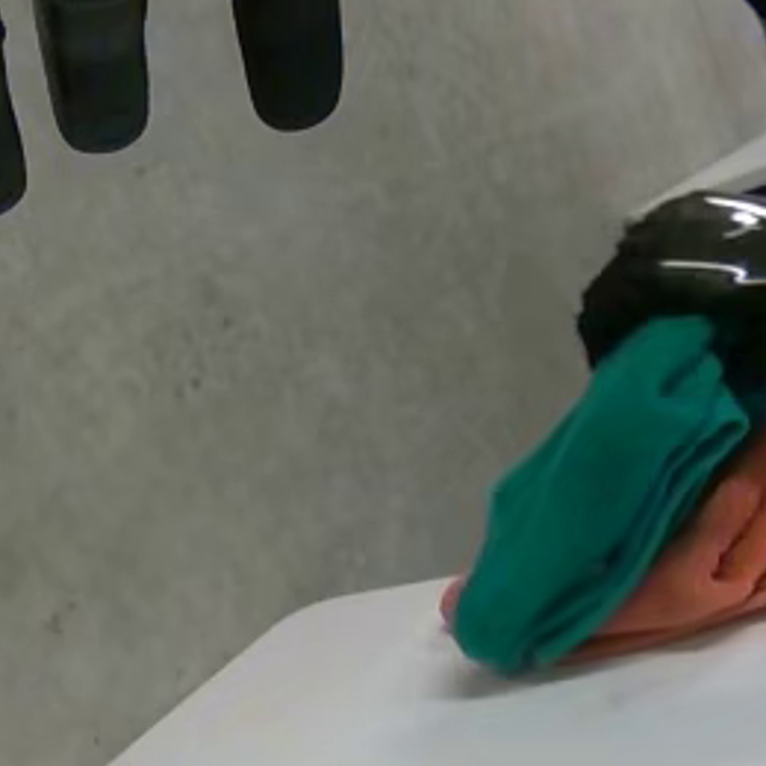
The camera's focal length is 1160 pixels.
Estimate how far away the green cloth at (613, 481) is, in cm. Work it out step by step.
Physical size ≈ 20.8 cm
Opposite edges: (470, 652), (717, 359)
Size in pixels = √((717 - 470)² + (652 - 359)²) = 383 px
Distance from the camera = focal length · physical size / size in pixels = 1160 · 20.8 / 383 = 63.0 cm
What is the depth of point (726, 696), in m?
0.55
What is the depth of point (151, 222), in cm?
95.0
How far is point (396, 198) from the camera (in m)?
1.24
